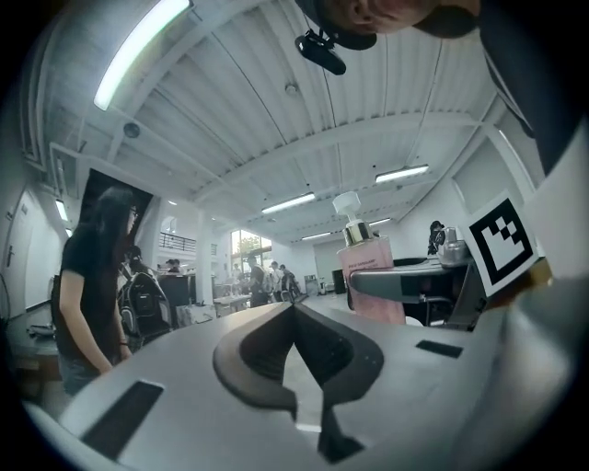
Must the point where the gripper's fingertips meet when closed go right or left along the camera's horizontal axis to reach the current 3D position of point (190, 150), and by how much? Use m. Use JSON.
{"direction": "left", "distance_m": 1.472}

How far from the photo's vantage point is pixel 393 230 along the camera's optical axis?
4.947 m

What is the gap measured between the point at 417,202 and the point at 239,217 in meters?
6.137

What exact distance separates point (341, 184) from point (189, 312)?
149.50 inches

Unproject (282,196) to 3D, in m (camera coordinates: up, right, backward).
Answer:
(0.929, -0.228, -3.230)

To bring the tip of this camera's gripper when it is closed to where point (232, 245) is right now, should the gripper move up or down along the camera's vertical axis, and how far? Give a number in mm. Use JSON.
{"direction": "down", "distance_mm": 285}

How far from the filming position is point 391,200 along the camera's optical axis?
406.3cm

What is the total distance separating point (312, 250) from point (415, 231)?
407.5 cm

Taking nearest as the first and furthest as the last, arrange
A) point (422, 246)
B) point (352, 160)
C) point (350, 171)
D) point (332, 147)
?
1. point (332, 147)
2. point (352, 160)
3. point (350, 171)
4. point (422, 246)

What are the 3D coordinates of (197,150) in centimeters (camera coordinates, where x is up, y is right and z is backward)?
(123.4, -137.5, -160.3)

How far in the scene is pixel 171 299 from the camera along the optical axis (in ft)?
6.140

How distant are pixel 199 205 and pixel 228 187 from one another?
918mm

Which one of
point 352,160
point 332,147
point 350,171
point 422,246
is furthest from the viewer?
point 422,246

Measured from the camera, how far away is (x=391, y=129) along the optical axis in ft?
4.663

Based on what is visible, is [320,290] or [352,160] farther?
[320,290]

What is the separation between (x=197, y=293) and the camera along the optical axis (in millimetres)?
2314

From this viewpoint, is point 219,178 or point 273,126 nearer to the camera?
point 273,126

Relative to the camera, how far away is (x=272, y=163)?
6.359 ft

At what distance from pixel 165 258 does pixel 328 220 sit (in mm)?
6923

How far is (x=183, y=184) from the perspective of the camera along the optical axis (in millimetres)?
2152

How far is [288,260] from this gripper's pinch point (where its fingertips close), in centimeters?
524.1

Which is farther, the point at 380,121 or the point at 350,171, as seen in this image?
the point at 350,171

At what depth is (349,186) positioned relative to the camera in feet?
10.298

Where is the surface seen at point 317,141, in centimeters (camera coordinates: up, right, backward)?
(131.6, 34.0, -171.3)

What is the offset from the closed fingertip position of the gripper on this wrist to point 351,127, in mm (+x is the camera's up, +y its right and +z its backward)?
(1560, 805, -1461)

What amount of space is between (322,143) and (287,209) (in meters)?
2.352

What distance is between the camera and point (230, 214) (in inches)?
138.49
